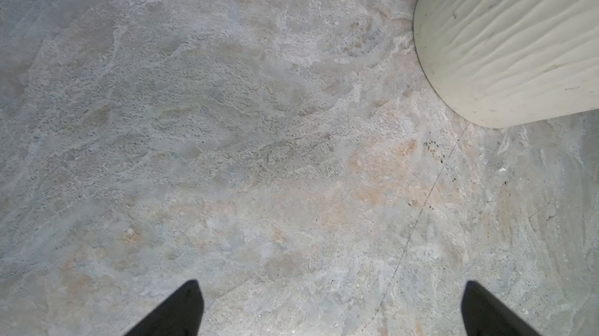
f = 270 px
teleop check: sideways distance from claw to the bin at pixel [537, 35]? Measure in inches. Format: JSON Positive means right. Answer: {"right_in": 6.6}
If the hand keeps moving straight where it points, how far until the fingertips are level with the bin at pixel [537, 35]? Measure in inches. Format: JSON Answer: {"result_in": 6.5}
